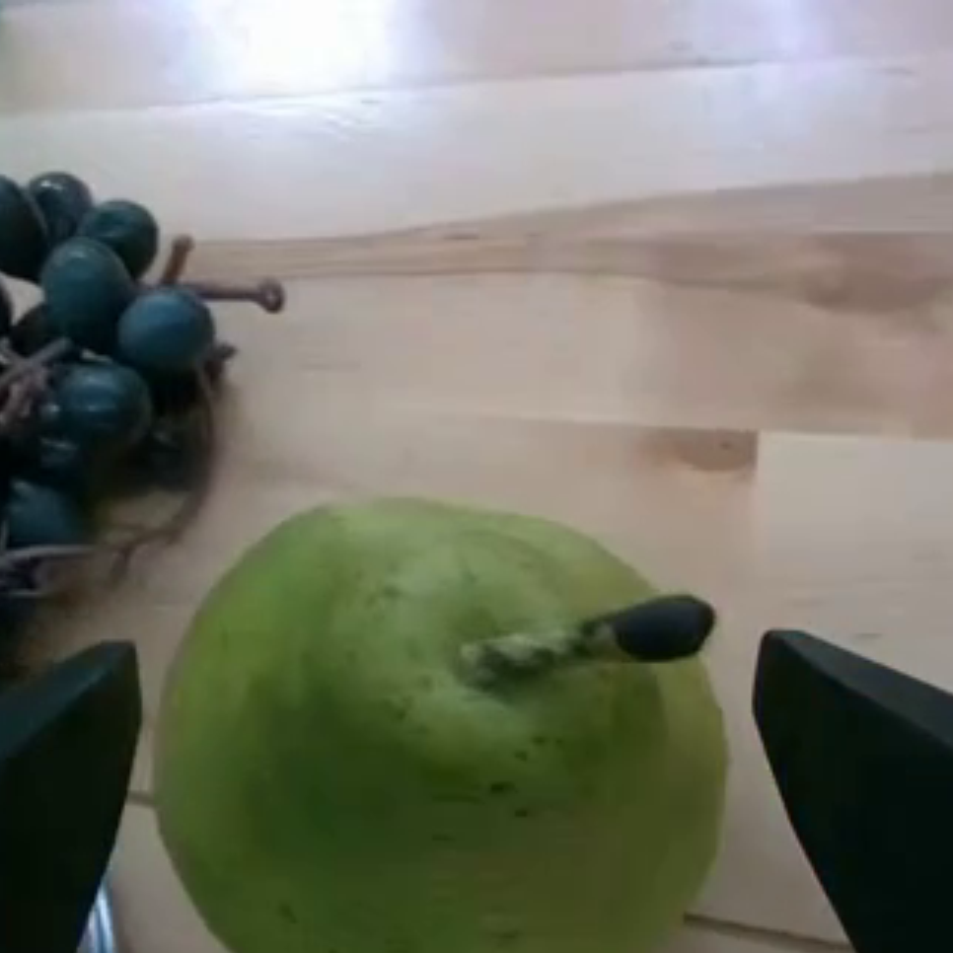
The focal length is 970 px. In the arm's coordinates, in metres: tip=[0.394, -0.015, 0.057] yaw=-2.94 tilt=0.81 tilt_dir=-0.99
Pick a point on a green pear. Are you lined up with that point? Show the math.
Green pear: pixel (430, 776)
Going straight down, the gripper lands at: (473, 688)
Gap right in the picture ≈ 0.000 m
Gap up in the picture ≈ -0.012 m
Picture right, in the arm's axes = (cos(yaw), sin(yaw)) = (cos(-2.94), sin(-2.94)) = (-0.980, -0.200)
Picture up, in the arm's axes = (-sin(yaw), cos(yaw)) = (0.200, -0.980)
Move = gap right × picture right + gap up × picture up = 0.000 × (-0.980, -0.200) + (-0.012) × (0.200, -0.980) = (-0.002, 0.012) m
Goal = tip + move = (0.394, -0.015) + (-0.002, 0.012) = (0.392, -0.003) m
Distance to move = √((-0.002)² + 0.012²) = 0.012 m
Lined up (within 0.02 m)? 0.012 < 0.02, so yes
